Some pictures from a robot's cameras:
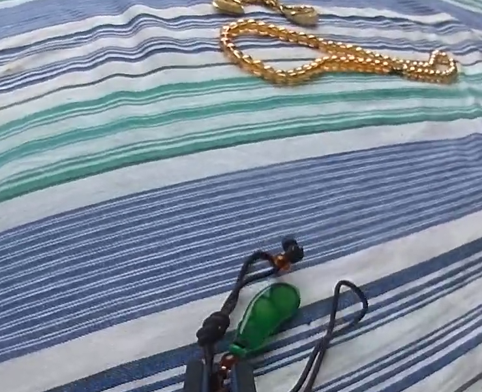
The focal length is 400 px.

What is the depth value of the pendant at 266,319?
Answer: 5.3 inches.
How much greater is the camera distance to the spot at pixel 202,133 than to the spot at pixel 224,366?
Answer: 2.6 inches.
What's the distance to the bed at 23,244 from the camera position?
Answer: 5.5 inches.
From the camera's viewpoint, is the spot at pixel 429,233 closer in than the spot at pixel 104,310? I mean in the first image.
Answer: No.
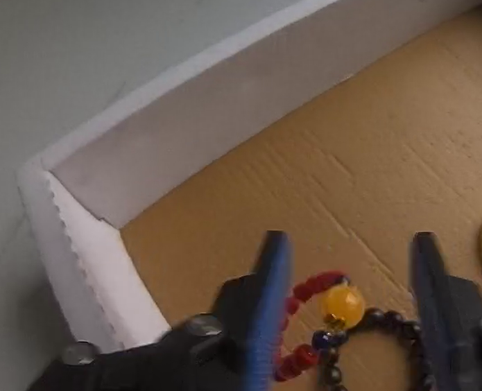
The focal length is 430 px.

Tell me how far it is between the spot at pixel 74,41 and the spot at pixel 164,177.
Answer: 9.8 inches.
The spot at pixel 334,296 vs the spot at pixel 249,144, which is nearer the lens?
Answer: The spot at pixel 334,296.
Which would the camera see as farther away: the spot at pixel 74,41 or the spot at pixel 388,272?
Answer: The spot at pixel 74,41.
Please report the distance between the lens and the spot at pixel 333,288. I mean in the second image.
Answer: 9.8 inches.
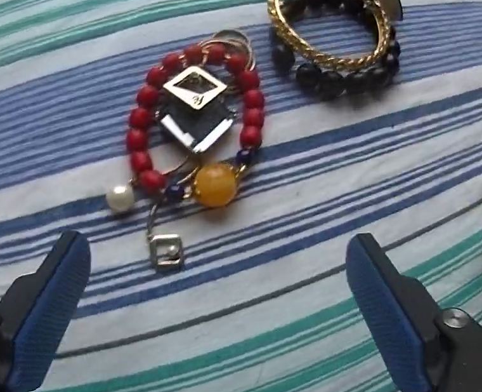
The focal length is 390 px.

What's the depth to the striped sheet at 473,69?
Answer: 8.0 inches.
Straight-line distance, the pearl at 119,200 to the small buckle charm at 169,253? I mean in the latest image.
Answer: 1.1 inches.
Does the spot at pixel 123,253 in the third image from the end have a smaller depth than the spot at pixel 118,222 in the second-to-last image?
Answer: Yes.
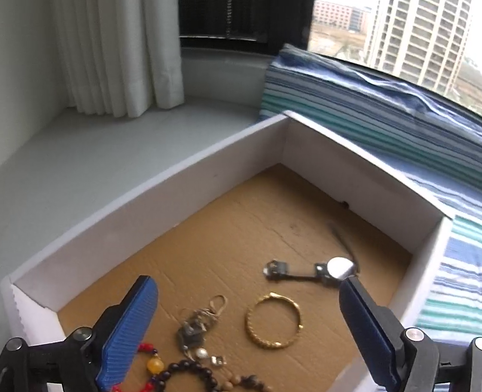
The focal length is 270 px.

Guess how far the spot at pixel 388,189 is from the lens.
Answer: 13.2 inches.
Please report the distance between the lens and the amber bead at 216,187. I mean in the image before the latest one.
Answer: 6.0 inches.
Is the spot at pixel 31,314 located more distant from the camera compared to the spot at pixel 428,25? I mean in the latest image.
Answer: No.
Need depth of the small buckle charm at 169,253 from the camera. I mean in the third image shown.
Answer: 6.0 inches.
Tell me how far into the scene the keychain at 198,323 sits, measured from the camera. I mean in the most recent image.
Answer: 10.4 inches.
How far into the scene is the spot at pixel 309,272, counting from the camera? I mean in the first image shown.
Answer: 6.1 inches.
